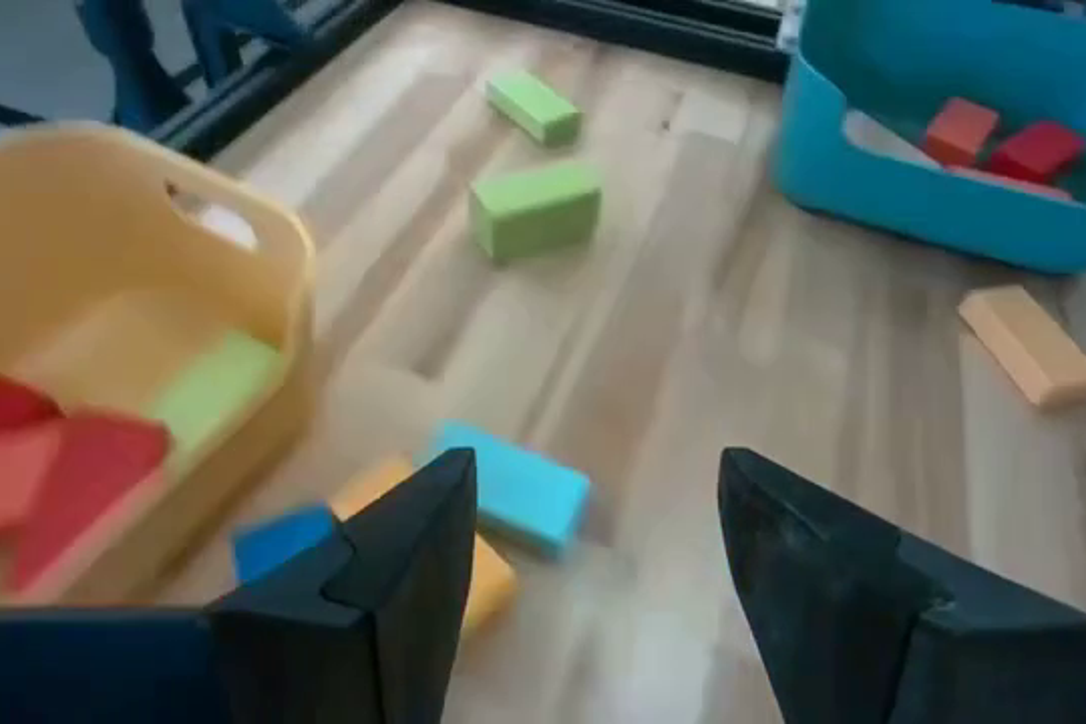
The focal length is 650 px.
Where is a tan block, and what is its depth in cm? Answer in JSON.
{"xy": [1030, 342], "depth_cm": 30.1}
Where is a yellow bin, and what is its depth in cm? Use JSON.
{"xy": [89, 302], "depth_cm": 27.6}
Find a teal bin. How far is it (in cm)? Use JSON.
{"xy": [984, 131], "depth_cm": 38.2}
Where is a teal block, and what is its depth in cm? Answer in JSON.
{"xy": [511, 489], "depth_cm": 23.6}
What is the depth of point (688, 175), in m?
0.387
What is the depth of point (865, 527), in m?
0.077
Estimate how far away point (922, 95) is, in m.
0.417
